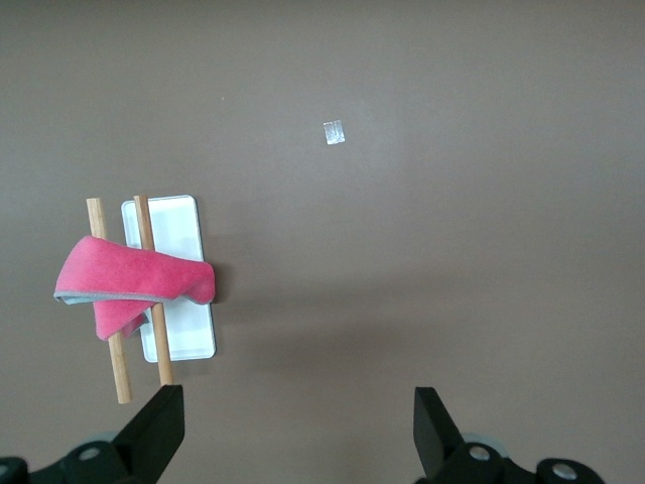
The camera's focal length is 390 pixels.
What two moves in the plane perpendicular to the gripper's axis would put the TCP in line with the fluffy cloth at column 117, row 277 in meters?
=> 0.221 to the left; 0.004 up
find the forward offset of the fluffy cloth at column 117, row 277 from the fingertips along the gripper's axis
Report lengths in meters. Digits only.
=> 0.267
